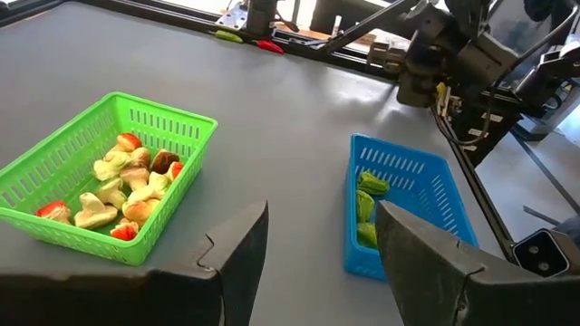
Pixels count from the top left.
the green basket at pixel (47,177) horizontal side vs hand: Left.
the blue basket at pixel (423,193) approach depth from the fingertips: 0.217 meters.
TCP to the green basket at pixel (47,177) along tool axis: 0.119 meters.
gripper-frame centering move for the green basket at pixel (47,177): Left 0.207 meters, down 0.032 meters.
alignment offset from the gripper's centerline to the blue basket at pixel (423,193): Right 0.143 meters, down 0.092 meters.
